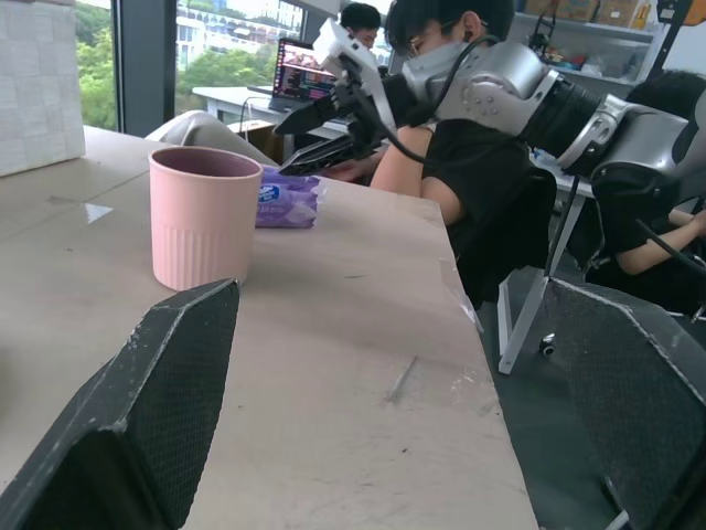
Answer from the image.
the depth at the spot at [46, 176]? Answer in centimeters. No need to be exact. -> About 49cm.
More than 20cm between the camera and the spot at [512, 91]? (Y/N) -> Y
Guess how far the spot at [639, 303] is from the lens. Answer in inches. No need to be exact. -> Estimated at 3in.
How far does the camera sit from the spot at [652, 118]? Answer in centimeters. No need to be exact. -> 33cm.
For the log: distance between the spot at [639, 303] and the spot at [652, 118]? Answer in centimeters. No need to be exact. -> About 34cm, straight-line.
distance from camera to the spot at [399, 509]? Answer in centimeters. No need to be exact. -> Its depth is about 21cm.
